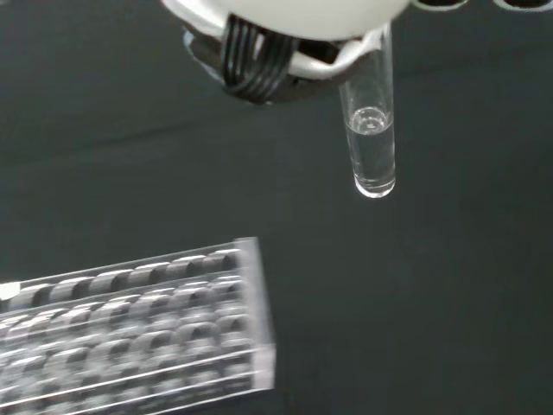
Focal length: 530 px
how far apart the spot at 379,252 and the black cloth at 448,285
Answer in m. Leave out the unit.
0.060

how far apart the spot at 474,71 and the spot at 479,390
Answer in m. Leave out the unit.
0.362

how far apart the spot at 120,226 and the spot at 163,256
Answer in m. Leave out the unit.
0.052

